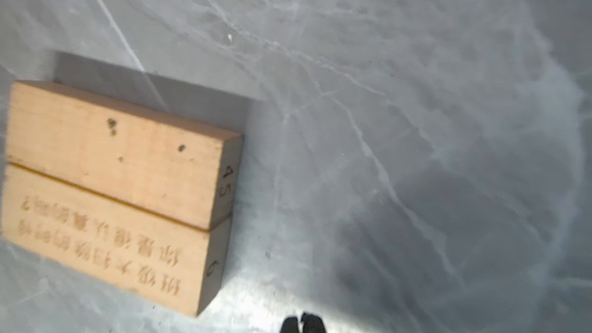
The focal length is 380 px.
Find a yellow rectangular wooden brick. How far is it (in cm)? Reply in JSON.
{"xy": [158, 161], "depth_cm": 10.8}
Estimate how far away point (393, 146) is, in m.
0.105
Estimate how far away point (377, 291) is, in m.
0.109
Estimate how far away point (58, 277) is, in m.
0.140
